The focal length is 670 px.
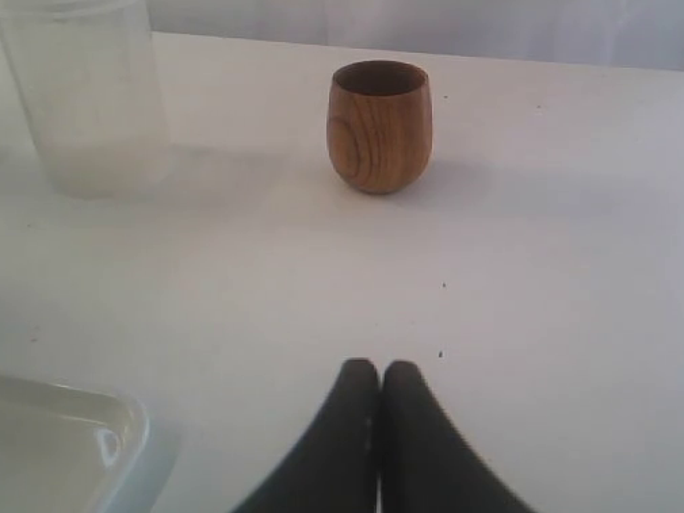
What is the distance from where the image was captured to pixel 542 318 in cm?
39.0

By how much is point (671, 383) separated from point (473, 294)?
0.394ft

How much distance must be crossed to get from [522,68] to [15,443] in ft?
1.951

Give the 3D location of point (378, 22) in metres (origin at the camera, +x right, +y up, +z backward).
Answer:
(0.044, 0.279, -0.794)

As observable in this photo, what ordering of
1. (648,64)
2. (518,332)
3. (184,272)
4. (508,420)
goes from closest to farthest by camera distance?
(508,420), (518,332), (184,272), (648,64)

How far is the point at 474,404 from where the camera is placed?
34.0cm

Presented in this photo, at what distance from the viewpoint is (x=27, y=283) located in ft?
1.442

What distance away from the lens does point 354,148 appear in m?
0.488

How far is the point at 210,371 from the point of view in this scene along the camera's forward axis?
14.53 inches

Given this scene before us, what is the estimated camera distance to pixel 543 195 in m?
0.503

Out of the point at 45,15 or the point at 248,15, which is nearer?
the point at 45,15

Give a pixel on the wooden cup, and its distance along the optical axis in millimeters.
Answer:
(377, 129), 476 millimeters

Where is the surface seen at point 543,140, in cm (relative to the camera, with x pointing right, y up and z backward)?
(17.6, 10.2, -57.5)

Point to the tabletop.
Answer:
[618, 294]

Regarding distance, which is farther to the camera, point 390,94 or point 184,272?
point 390,94

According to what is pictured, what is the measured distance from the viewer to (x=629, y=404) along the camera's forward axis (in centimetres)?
33.8

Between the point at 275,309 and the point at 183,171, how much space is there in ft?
0.649

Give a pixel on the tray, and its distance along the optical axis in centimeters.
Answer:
(104, 421), 33.7 centimeters

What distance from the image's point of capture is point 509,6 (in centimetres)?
74.6

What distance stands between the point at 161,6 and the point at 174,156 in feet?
1.208
